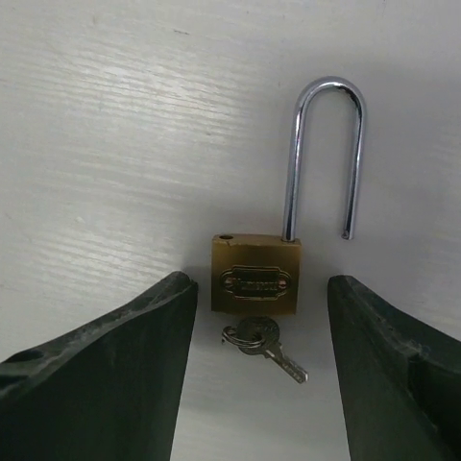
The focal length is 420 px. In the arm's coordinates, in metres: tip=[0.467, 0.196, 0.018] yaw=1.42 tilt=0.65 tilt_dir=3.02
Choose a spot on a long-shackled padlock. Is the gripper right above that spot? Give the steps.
Long-shackled padlock: pixel (255, 277)
Where the gripper would land: (260, 279)
Gap right in the image ≈ -0.002 m
Gap up in the image ≈ 0.004 m
Image right, in the arm's axes = (cos(yaw), sin(yaw)) = (cos(1.42), sin(1.42)) = (0.150, 0.989)
Image up, in the arm's axes = (-sin(yaw), cos(yaw)) = (-0.989, 0.150)
Move = gap right · image right + gap up · image up = -0.002 · (0.150, 0.989) + 0.004 · (-0.989, 0.150) = (-0.004, -0.001) m
New position = tip + move = (0.467, 0.196) + (-0.004, -0.001) = (0.463, 0.195) m
Length of the move = √((-0.004)² + (-0.001)²) = 0.004 m
Lined up (within 0.02 m)? 0.004 < 0.02, so yes
